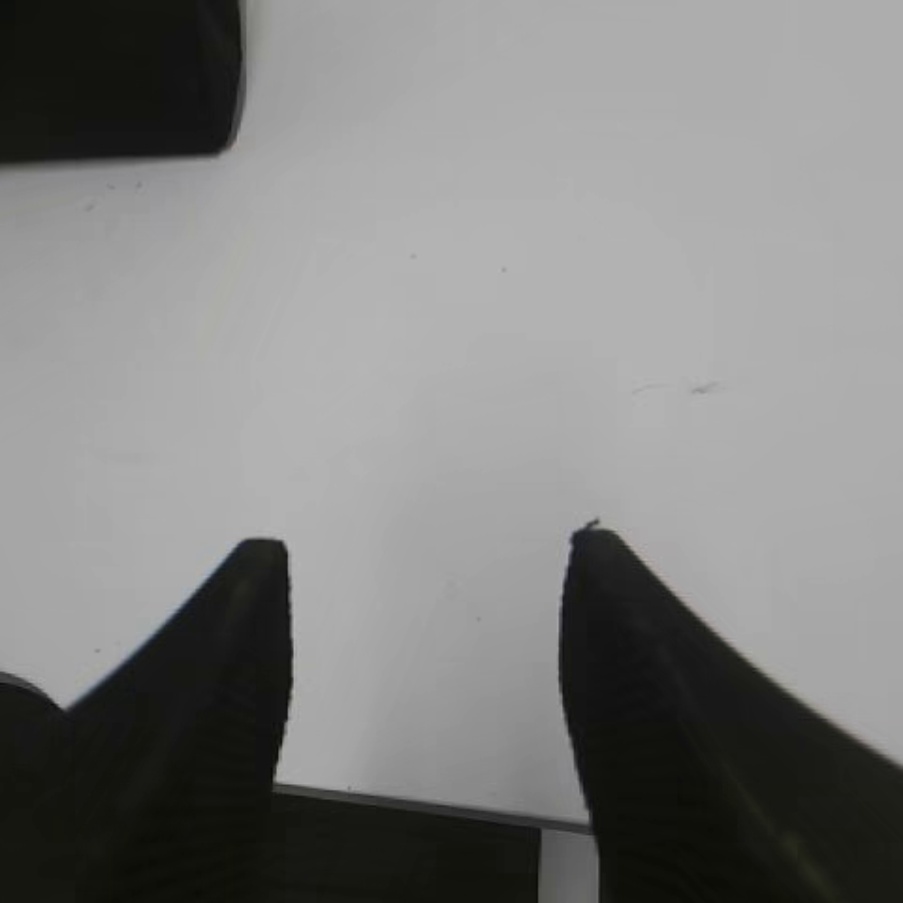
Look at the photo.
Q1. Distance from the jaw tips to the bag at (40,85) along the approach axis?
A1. 35.6 cm.

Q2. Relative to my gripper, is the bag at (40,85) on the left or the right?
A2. Left.

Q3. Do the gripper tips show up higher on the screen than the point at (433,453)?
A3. No.

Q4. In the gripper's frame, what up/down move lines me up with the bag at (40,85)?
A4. 3.5 cm up.

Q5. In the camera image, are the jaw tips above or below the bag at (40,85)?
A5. Below.

